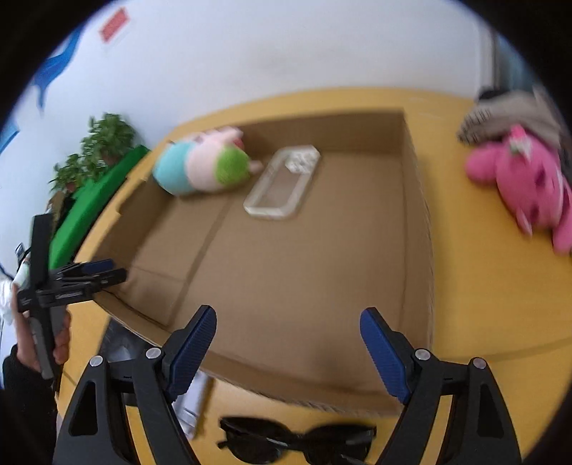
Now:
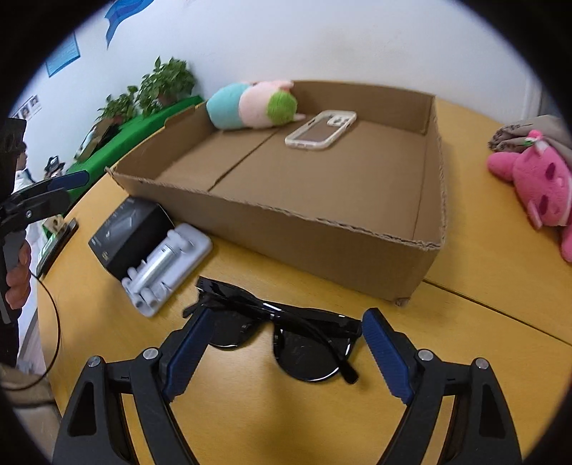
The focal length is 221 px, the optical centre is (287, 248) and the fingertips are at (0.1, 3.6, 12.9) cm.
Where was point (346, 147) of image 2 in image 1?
[316, 198]
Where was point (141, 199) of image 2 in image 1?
[125, 328]
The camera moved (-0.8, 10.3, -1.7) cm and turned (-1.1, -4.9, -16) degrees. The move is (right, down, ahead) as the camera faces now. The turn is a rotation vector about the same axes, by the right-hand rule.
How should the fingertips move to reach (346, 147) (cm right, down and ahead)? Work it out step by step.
In image 1: (316, 198)
Lens distortion: too large to triangulate
Depth by eye ≈ 29.6 cm
Right of the camera ≈ 8.9 cm
Down from the camera ≈ -15.0 cm
Offset = (right, down, depth) - fingertips = (8.9, -15.0, 29.6) - (0.1, 3.6, 12.9) = (8.8, -18.6, 16.7) cm
If I closed now, would that point be between the fingertips? no
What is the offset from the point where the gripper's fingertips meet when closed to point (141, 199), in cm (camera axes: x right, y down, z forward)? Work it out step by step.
In image 1: (125, 328)
Lens distortion: too large to triangulate
Depth by eye ≈ 23.9 cm
Right of the camera ≈ -19.3 cm
Down from the camera ≈ -6.4 cm
Offset = (right, down, depth) - fingertips = (-19.3, -6.4, 23.9) - (0.1, 3.6, 12.9) = (-19.4, -10.0, 11.0) cm
If I closed now, would that point be between the fingertips? no
